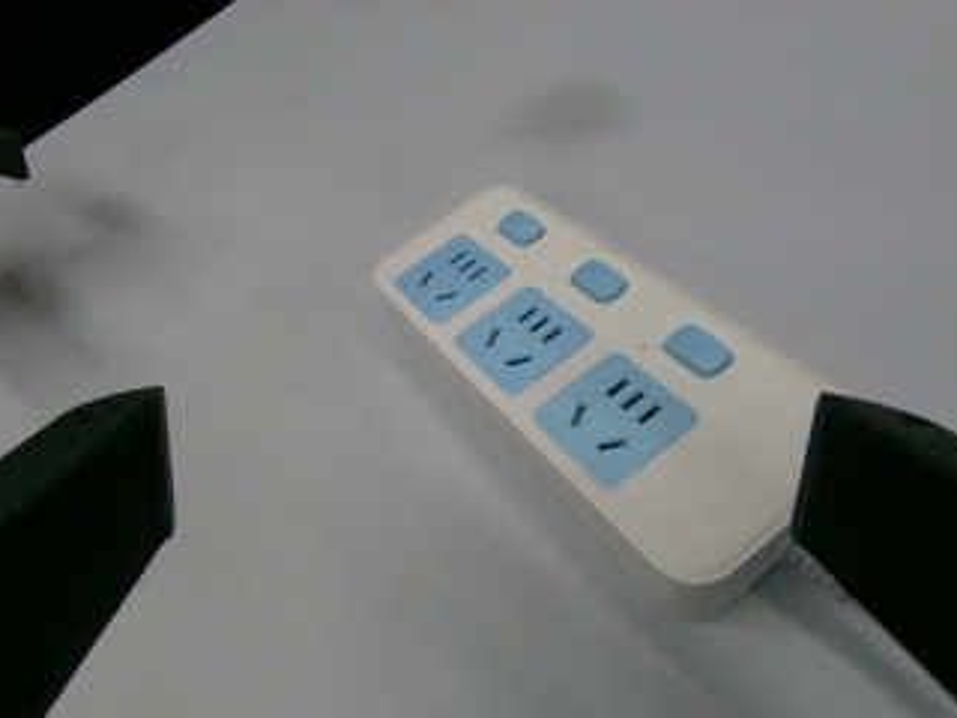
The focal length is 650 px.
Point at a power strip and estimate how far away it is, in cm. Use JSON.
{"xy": [656, 405], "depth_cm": 18.3}
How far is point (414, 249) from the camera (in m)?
0.26
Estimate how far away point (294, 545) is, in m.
0.23
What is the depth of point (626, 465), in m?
0.18
